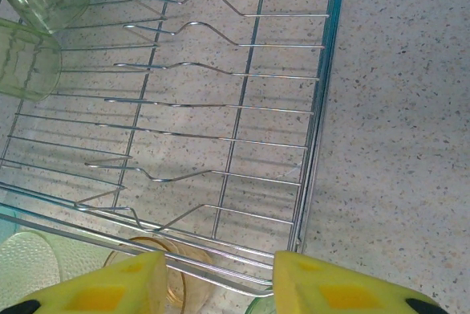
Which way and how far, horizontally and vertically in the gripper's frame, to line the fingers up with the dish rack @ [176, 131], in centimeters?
4.2 centimeters left / 5.6 centimeters down
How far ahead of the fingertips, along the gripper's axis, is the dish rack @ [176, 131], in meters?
0.237 meters
